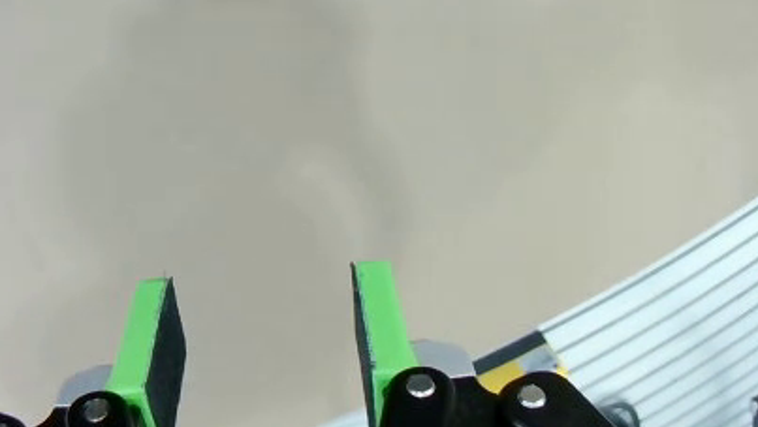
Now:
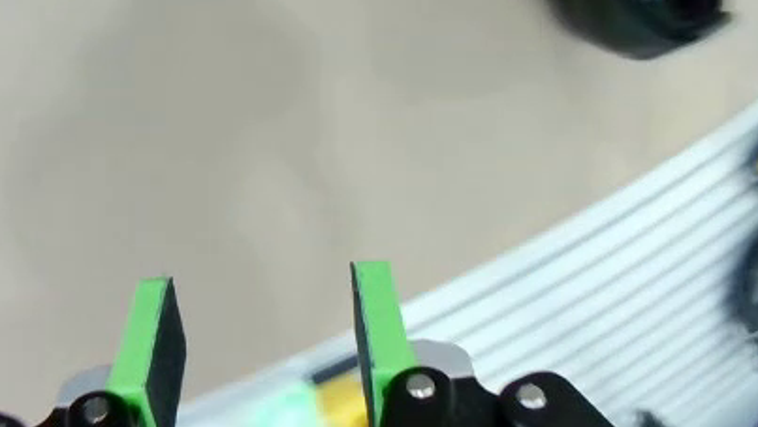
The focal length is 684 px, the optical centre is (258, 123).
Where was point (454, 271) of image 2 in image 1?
[627, 267]
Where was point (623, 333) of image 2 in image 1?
[741, 326]
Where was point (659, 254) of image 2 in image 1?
out of view
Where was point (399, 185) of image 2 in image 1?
[589, 186]
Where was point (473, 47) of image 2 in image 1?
[658, 58]
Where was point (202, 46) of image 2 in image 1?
[422, 52]
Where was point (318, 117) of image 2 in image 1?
[524, 122]
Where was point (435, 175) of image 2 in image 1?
[619, 177]
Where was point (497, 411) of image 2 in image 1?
on the gripper
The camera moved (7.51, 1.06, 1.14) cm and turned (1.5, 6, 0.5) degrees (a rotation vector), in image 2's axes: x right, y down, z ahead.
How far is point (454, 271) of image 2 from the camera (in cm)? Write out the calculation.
In image 1: (627, 267)
Lens distortion: too large to triangulate
Depth: about 38.9 cm
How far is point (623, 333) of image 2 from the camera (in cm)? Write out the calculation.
In image 1: (741, 326)
Lens distortion: too large to triangulate
Depth: about 58.5 cm
